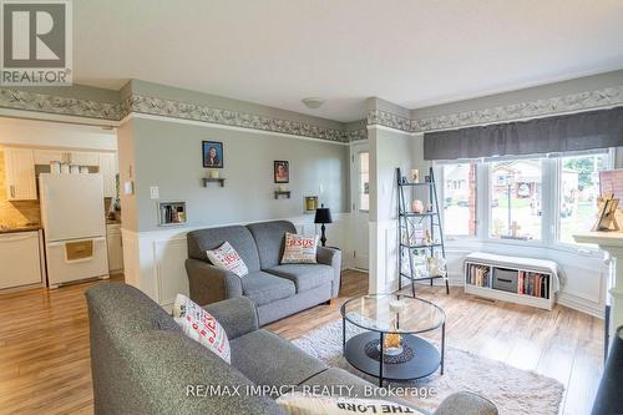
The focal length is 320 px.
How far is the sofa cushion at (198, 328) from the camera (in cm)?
152.7
